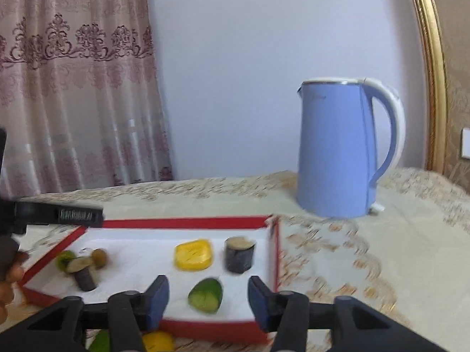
Which of the dark sugarcane stub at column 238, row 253 or the blue kettle would a compact lightbox less easily hold for photographing?
[A] the blue kettle
[B] the dark sugarcane stub
A
If the robot must push one through a tight opening, which is the riskier choice, the blue kettle or the dark sugarcane stub?
[A] the blue kettle
[B] the dark sugarcane stub
A
If you numbered the blue kettle and the yellow fruit chunk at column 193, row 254 from right to left, which would get number 1: the yellow fruit chunk or the blue kettle?
[A] the blue kettle
[B] the yellow fruit chunk
A
Cutting a strip off one side of this photo to lose the blue kettle but keep the yellow fruit chunk, which side should I cut, left or right?
[A] left
[B] right
B
